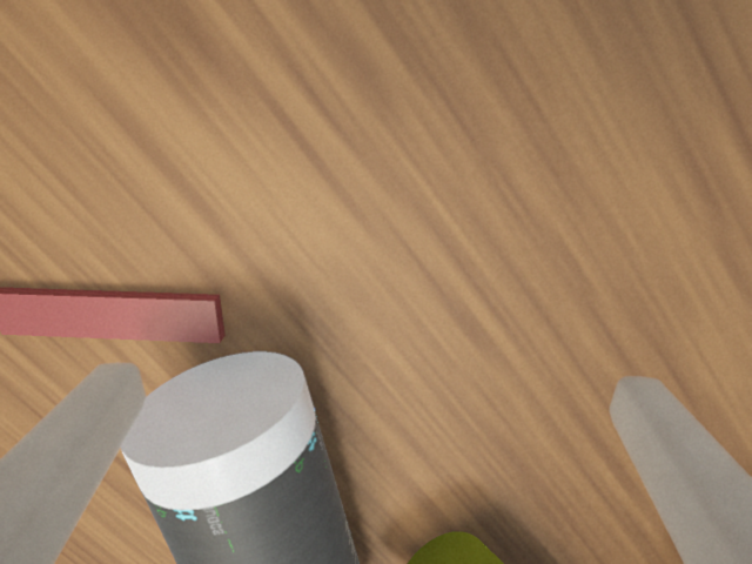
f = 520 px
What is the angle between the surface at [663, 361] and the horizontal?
0°.

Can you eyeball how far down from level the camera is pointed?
66°.

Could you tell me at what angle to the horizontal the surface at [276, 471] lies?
48°.

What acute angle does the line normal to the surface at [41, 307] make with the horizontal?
90°.

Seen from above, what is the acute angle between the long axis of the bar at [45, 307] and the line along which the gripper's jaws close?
1°.

